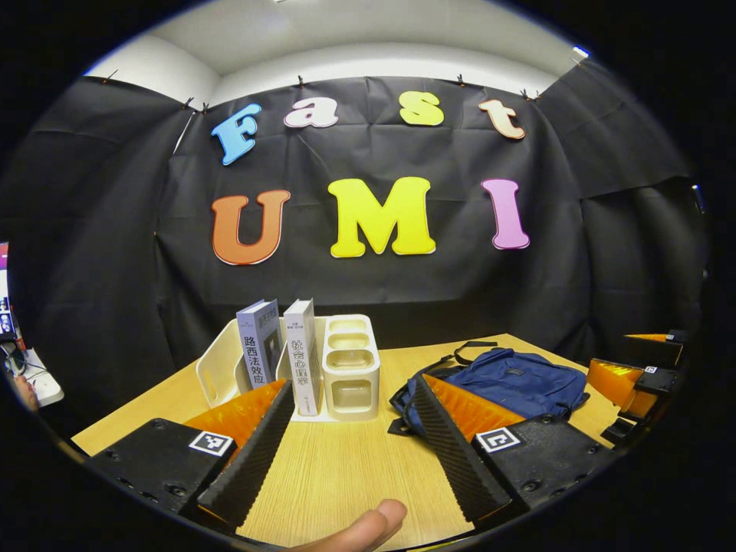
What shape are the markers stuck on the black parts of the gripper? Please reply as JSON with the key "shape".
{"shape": "square"}
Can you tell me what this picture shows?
A fisheye view past black and orange gripper jaws shows a wooden table with two books in a cream holder and a navy blue bag, in front of a black cloth backdrop with colourful letters spelling "Fast UMI".
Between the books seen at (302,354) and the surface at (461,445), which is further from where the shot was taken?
books seen at (302,354)
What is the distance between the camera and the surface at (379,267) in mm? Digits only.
779
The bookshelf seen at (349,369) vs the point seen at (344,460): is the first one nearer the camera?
Nope.
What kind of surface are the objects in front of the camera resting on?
A light wooden tabletop
